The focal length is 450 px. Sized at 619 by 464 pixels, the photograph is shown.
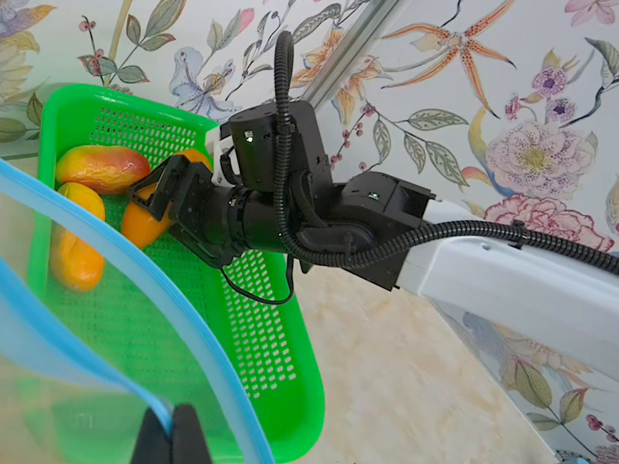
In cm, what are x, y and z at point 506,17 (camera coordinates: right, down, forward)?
(27.8, -30.5, 76.0)

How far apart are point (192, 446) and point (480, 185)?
80.8cm

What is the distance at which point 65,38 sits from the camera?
430 millimetres

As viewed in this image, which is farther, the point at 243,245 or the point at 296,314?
the point at 296,314

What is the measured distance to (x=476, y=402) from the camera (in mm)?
744

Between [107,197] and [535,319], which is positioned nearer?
[535,319]

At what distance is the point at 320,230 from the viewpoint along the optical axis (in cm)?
36.2

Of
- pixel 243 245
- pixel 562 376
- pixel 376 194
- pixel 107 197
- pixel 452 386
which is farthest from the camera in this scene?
pixel 562 376

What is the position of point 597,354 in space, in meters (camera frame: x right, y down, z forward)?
(0.164, 0.066, 0.349)

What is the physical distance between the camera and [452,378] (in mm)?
743

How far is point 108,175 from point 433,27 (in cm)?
61.0

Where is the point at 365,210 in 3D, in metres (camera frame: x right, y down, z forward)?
(0.037, -0.017, 0.365)

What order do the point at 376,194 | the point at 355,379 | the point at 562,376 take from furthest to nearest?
1. the point at 562,376
2. the point at 355,379
3. the point at 376,194

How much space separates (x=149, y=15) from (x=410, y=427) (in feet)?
1.856

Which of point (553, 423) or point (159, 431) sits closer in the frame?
point (159, 431)

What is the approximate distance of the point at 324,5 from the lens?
0.735 metres

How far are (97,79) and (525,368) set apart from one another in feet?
2.532

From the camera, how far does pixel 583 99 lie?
2.426 ft

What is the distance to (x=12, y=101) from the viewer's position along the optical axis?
441 mm

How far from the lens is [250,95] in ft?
2.621

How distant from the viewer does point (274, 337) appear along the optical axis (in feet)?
1.594

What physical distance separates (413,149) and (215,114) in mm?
355

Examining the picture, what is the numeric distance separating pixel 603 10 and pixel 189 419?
0.794 meters
